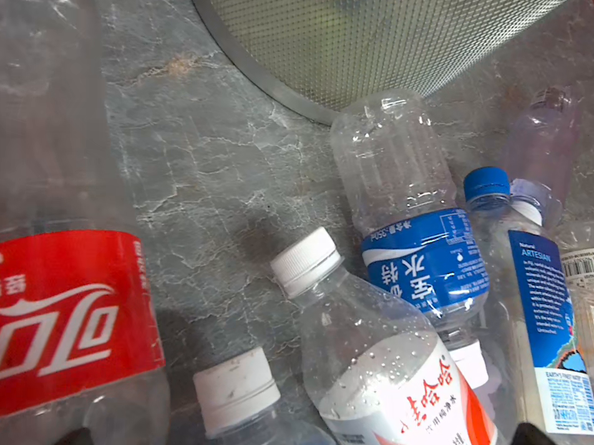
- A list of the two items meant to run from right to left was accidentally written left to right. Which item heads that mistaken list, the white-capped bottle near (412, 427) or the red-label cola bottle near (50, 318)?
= the red-label cola bottle
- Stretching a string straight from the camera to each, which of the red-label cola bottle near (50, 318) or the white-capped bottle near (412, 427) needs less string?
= the red-label cola bottle
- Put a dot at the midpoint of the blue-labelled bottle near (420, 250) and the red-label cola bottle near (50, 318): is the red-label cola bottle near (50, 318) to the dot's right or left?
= left
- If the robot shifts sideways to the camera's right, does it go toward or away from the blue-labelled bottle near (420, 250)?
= toward
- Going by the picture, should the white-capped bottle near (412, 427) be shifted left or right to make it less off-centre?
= left
